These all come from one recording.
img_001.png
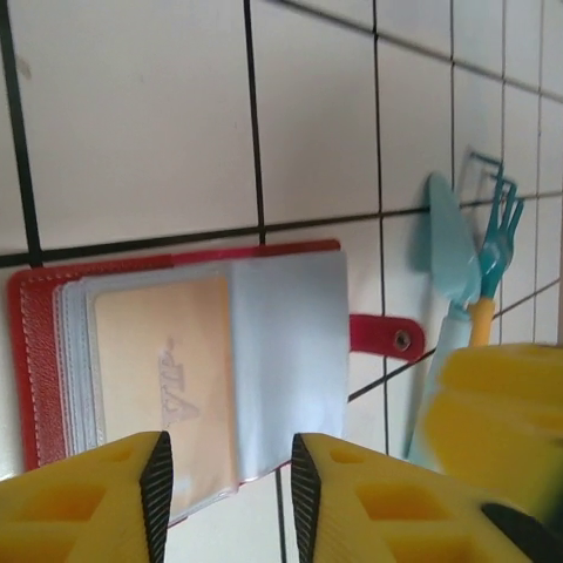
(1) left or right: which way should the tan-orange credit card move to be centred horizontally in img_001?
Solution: Right
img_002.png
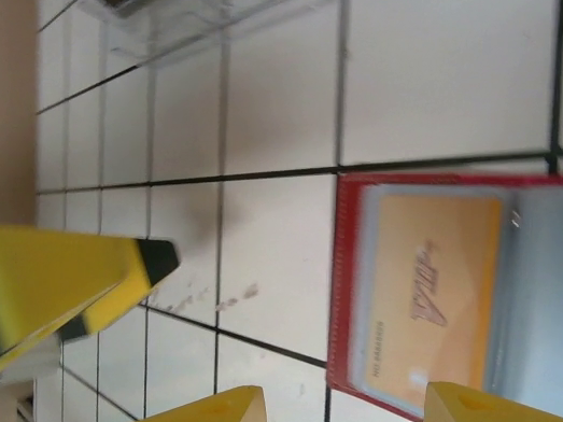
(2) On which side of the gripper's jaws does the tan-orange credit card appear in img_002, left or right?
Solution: Right
